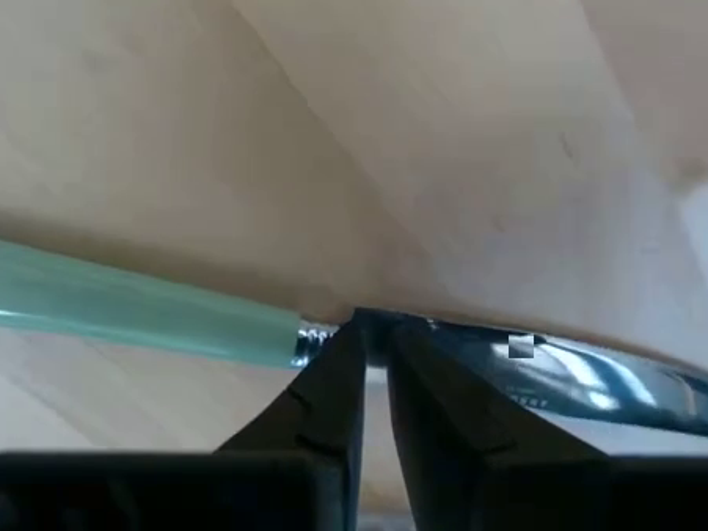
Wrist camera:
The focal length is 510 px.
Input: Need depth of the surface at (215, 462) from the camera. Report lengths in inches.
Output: I'd say 1.4 in.
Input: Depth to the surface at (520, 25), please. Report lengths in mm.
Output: 81 mm.
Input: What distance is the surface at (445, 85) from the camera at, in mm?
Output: Roughly 85 mm.
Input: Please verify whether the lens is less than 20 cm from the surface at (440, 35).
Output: yes
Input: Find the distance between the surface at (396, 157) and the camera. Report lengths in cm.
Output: Roughly 9.0 cm.
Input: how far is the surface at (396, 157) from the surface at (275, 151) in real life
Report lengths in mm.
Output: Best guess: 21 mm.
